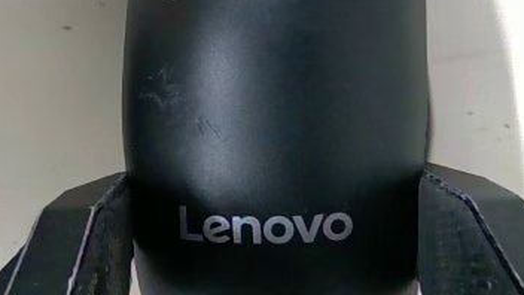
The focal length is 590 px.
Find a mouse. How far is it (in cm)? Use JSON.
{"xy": [277, 66], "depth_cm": 8.9}
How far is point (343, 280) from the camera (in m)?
0.087
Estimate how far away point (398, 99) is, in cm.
9.2
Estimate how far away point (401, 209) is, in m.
0.091
